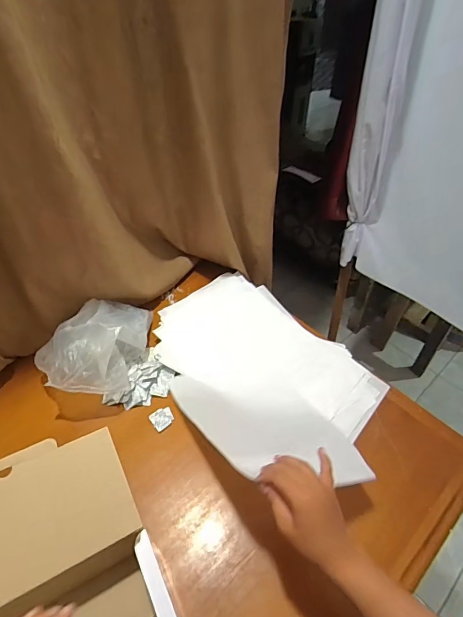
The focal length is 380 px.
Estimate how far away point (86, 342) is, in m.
0.693
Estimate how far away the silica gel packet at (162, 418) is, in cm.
71.4
